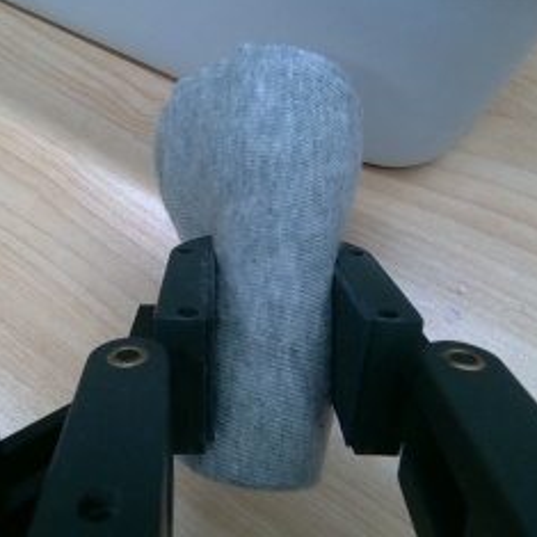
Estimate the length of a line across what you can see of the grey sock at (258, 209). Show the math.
True size ≈ 7.7 cm
Endpoints: (258, 46), (258, 485)
Size in the image = 485 - 46 = 439 px
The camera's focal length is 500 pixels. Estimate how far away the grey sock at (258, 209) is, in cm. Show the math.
Depth = focal length · true size / size in the image = 500 · 7.7 / 439 = 8.8 cm
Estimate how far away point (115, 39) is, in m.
0.19
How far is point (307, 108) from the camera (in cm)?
8.7
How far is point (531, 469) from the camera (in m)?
0.05
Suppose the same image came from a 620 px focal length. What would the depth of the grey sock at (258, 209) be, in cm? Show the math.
Depth = focal length · true size / size in the image = 620 · 7.7 / 439 = 10.9 cm
